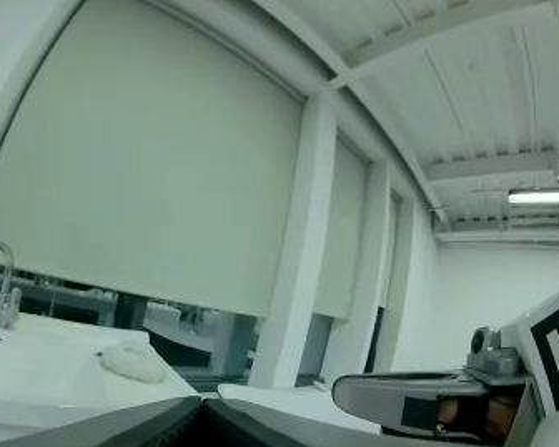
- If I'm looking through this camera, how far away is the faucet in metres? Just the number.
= 0.41
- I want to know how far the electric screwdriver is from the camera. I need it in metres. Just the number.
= not in this picture
